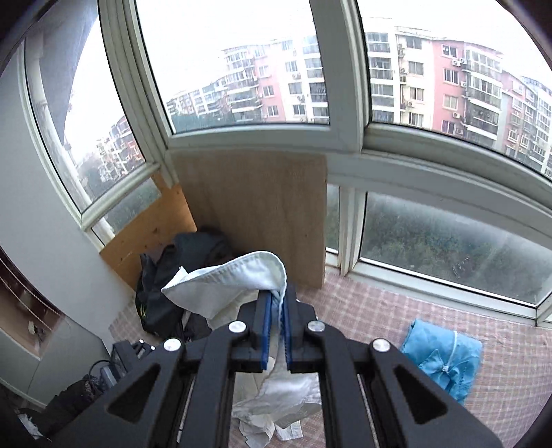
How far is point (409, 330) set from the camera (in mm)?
488

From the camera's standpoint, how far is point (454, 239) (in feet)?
1.455

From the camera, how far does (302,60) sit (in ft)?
1.082

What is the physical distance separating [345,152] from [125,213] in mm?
865

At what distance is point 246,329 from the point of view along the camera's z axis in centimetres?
8.1

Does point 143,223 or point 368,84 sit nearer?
point 368,84

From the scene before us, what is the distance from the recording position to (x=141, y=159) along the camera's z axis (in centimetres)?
75.1

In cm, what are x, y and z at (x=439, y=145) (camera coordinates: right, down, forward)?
(32.1, -16.6, 30.5)

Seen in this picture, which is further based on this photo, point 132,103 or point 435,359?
point 132,103

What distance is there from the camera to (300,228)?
53.4cm

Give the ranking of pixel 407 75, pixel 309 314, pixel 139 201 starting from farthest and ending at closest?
pixel 139 201 > pixel 407 75 > pixel 309 314

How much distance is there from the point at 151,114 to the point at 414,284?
3.723 feet

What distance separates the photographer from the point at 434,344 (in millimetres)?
412

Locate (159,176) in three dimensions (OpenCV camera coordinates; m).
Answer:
(-0.497, -0.223, 0.784)

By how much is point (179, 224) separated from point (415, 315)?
0.995 metres

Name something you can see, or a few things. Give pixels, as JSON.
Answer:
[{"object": "windows", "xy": [448, 103]}, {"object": "folded blue garment", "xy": [445, 358]}]

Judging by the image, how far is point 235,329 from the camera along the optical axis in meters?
0.081

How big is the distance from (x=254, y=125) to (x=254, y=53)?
0.188m
